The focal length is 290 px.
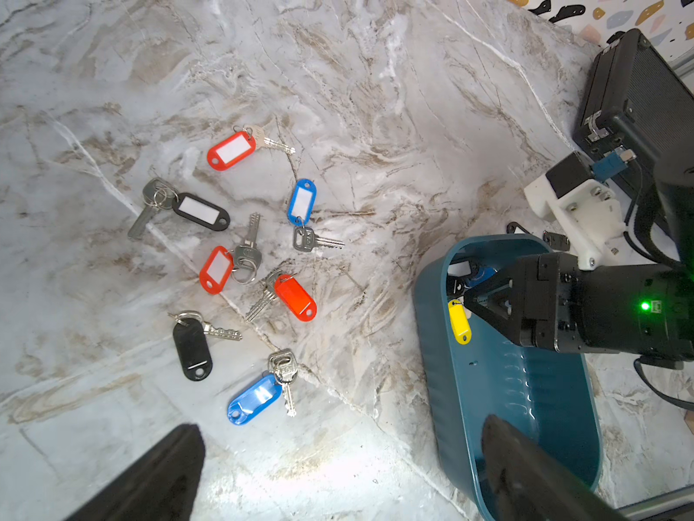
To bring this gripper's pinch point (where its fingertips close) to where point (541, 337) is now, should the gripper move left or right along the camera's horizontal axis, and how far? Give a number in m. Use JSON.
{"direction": "right", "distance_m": 0.138}

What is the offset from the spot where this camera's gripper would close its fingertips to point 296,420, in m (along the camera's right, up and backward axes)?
(-0.044, -0.080, -0.161)

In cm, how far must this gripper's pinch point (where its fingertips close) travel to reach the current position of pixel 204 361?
18.5

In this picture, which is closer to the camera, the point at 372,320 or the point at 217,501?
the point at 217,501

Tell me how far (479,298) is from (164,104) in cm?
33.8

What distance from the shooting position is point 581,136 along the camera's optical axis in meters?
0.469

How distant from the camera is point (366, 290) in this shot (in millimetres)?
302

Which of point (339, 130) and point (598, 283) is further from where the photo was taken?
point (339, 130)

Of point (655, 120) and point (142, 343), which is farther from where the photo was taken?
point (655, 120)

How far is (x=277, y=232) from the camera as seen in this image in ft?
0.923

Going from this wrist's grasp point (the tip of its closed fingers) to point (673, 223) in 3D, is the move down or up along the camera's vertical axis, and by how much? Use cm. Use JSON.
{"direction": "up", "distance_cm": 7.0}

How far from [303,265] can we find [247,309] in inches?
2.52

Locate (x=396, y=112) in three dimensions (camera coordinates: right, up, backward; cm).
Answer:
(6.0, 16.8, -36.2)

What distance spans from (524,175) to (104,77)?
1.618 ft

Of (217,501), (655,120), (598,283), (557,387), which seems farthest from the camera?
(655,120)

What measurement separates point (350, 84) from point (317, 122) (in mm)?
68

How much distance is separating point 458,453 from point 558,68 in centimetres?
58.4

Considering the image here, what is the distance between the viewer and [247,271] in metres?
0.264

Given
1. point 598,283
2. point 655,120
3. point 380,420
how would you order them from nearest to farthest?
point 598,283 < point 380,420 < point 655,120

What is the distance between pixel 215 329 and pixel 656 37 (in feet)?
3.040

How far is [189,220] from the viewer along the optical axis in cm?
25.6

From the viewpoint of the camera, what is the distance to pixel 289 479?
0.243 m

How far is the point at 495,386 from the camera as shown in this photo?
1.090ft

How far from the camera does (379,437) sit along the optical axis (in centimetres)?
27.7

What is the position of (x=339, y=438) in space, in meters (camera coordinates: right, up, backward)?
(-0.007, -0.153, -0.264)

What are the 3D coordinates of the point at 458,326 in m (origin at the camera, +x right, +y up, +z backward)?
(0.125, -0.070, -0.328)

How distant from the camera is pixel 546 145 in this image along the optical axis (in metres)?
0.456
